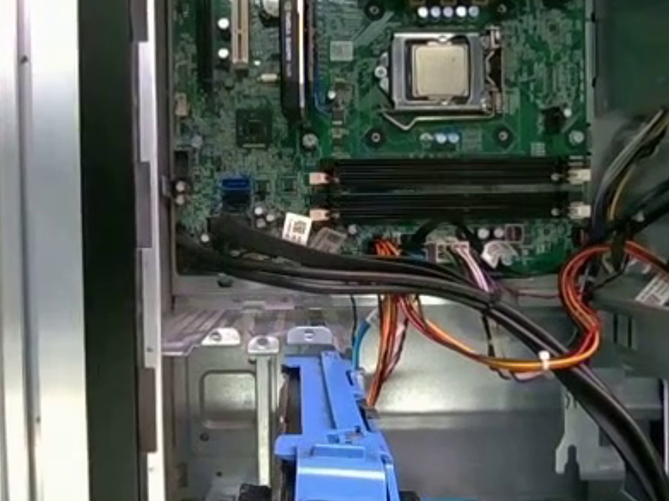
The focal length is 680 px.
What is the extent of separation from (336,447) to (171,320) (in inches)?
9.49

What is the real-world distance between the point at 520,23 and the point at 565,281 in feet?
0.504

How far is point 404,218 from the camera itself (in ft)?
1.302

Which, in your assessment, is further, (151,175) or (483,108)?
(483,108)

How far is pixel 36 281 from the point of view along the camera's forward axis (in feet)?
1.342

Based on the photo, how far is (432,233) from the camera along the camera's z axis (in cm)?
39.1

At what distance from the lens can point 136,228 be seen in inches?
9.46

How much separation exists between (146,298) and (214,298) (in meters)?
0.159

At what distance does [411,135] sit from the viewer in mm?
401

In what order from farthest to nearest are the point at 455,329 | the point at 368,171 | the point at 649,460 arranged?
the point at 455,329, the point at 368,171, the point at 649,460

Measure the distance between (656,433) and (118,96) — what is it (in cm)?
35.3

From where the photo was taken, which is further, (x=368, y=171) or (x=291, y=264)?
(x=368, y=171)

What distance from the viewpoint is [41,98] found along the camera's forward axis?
0.406 metres

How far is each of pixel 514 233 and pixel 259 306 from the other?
0.505ft

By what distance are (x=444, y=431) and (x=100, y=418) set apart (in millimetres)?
243

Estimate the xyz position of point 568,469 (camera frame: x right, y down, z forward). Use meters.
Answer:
(0.126, 0.118, 0.371)

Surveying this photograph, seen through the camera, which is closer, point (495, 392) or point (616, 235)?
point (616, 235)

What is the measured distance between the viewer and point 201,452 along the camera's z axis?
411 millimetres

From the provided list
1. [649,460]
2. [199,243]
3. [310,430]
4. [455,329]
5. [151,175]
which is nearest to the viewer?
[310,430]

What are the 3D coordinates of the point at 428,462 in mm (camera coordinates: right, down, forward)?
(58, 131, 422)

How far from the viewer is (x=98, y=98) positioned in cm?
23.7

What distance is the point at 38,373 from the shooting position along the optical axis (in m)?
0.410

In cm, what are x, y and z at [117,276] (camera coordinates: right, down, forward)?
(-7.8, 0.9, 23.9)
